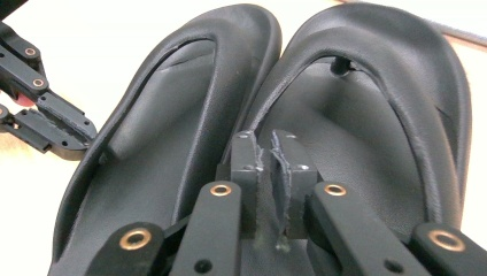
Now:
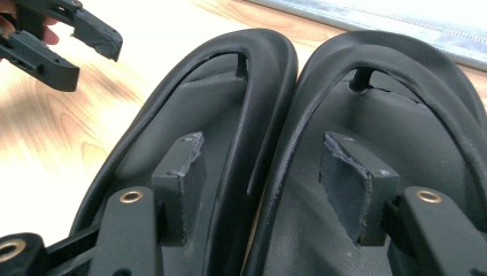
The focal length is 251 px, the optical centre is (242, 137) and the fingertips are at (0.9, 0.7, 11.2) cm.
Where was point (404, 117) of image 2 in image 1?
[383, 103]
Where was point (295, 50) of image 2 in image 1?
[280, 26]
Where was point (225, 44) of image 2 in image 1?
[195, 30]
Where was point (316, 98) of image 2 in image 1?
[273, 93]
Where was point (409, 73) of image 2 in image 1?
[376, 63]
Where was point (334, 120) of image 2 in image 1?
[311, 106]
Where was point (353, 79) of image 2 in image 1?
[334, 61]
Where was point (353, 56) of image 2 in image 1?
[320, 44]
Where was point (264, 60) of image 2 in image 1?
[233, 47]
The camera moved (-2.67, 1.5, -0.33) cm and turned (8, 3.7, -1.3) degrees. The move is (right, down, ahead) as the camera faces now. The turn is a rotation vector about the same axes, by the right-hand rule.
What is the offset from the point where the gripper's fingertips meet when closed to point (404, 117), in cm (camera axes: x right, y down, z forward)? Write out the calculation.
In image 1: (383, 103)
Lens distortion: small
Without the rotation = (383, 103) rotated by (-8, -3.7, 1.3) degrees = (362, 142)
Parallax in x = 362 − 404 = -42 px
Pixels from centre = 362 − 242 = 120 px
Depth = (focal length × move right − pixels from centre × move ahead) / parallax = (251 × (-2.67) − 120 × (-0.33)) / (-42) = (-670.17 − (-39.6)) / (-42) = -630.57 / (-42) = 15.0 cm
Right of the camera = (x − centre x) × depth / focal length = (404 − 242) × 15.0 / 251 = 9.7 cm
Down from the camera = (y − centre y) × depth / focal length = (117 − 137) × 15.0 / 251 = -1.2 cm
From the fingertips = (right, down, depth) − fingertips = (9.7, -1.2, 15.0) − (0.9, 0.7, 11.2) = (8.8, -1.9, 3.8) cm
Would the fingertips close on that exact spot? no
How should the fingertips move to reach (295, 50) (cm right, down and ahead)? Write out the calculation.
In image 1: (280, 26)
Lens distortion: small
Without the rotation = (280, 26) rotated by (-8, -3.7, 1.3) degrees = (264, 67)
Parallax in x = 264 − 295 = -31 px
Pixels from centre = 264 − 242 = 22 px
Depth = (focal length × move right − pixels from centre × move ahead) / parallax = (251 × (-2.67) − 22 × (-0.33)) / (-31) = (-670.17 − (-7.26)) / (-31) = -662.91 / (-31) = 21.4 cm
Right of the camera = (x − centre x) × depth / focal length = (295 − 242) × 21.4 / 251 = 4.5 cm
Down from the camera = (y − centre y) × depth / focal length = (50 − 137) × 21.4 / 251 = -7.4 cm
From the fingertips = (right, down, depth) − fingertips = (4.5, -7.4, 21.4) − (0.9, 0.7, 11.2) = (3.6, -8.1, 10.2) cm
Would the fingertips close on that exact spot? no
